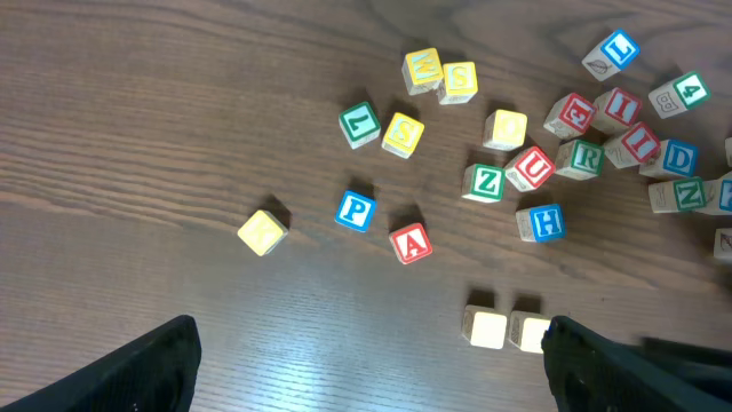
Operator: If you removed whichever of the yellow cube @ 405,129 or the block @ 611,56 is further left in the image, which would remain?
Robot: the block
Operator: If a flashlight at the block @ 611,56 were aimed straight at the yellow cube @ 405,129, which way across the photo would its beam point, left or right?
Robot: left
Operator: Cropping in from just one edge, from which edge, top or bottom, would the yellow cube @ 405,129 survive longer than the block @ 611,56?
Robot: top
